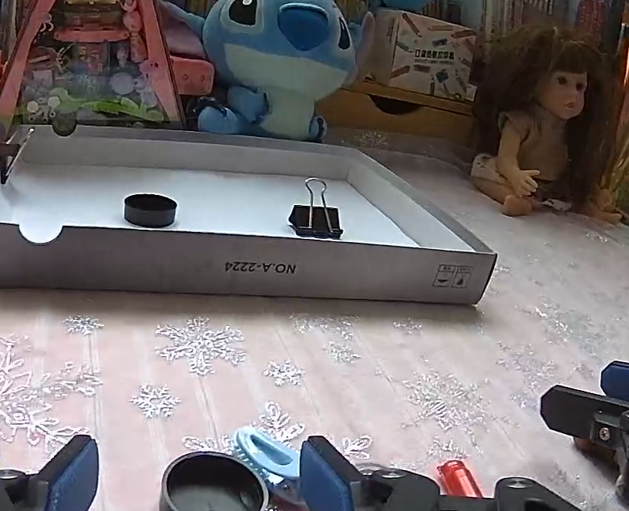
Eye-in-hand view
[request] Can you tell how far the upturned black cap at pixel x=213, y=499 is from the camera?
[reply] Roughly 17.1 cm.
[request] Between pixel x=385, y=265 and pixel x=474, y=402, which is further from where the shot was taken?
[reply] Pixel x=385, y=265.
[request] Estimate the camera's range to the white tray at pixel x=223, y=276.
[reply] Roughly 28.8 cm.
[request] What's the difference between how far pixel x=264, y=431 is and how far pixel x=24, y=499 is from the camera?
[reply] Roughly 12.8 cm.
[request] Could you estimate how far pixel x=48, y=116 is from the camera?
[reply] Roughly 44.1 cm.
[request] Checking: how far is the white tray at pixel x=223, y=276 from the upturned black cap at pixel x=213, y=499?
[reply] Roughly 13.6 cm.
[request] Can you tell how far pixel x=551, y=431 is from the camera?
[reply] Roughly 25.6 cm.
